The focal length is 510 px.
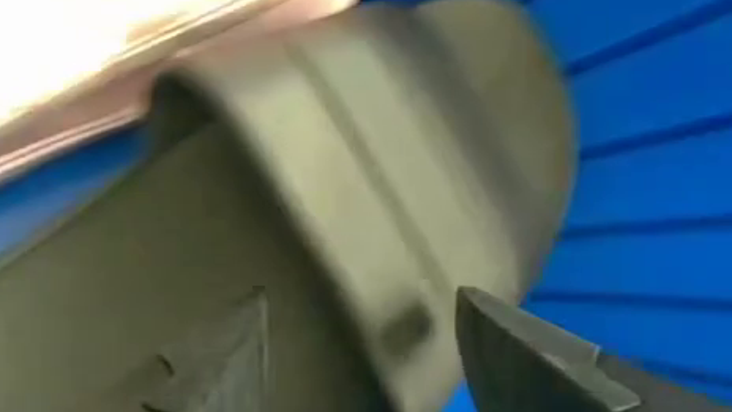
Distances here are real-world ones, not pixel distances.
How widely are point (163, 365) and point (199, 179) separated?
0.288ft

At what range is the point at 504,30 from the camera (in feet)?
0.61

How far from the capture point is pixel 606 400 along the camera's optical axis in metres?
0.06

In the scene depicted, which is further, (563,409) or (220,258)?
(220,258)

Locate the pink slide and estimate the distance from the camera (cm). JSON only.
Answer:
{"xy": [60, 49], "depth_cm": 13.9}

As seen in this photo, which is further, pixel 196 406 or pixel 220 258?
pixel 220 258

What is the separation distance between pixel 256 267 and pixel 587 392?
0.10 m

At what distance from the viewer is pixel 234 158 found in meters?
0.15

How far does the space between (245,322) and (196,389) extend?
0.071 feet

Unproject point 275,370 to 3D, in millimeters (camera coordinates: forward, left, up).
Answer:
(144, 26, -47)

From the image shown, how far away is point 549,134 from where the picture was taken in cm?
19.1

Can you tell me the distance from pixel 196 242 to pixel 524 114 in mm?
120

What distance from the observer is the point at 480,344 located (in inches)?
3.75

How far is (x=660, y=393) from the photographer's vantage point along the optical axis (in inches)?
2.66

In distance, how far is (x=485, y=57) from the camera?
0.595 feet

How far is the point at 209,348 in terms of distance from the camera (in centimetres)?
7.2

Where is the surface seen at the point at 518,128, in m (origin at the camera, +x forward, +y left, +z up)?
(0.185, -0.053, 0.027)
